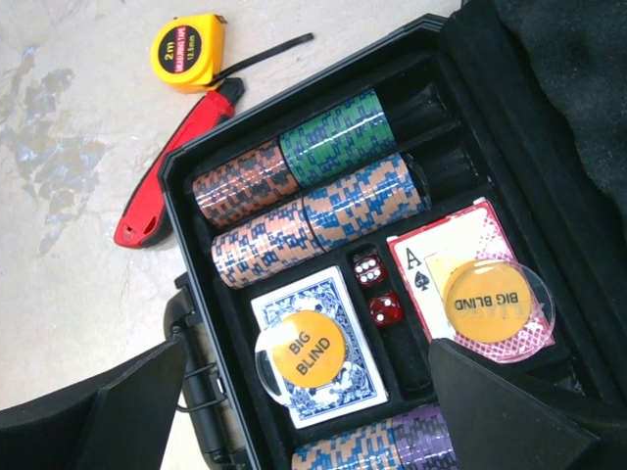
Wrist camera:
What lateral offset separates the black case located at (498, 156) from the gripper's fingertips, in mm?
Roughly 109 millimeters to the right for the black case located at (498, 156).
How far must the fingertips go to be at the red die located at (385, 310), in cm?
Approximately 13.1 centimeters.
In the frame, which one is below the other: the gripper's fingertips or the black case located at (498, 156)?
The gripper's fingertips appear below the black case located at (498, 156) in the frame.
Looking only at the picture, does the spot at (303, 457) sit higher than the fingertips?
No.
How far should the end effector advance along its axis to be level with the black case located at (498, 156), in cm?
12.5 centimeters in the pointing direction.
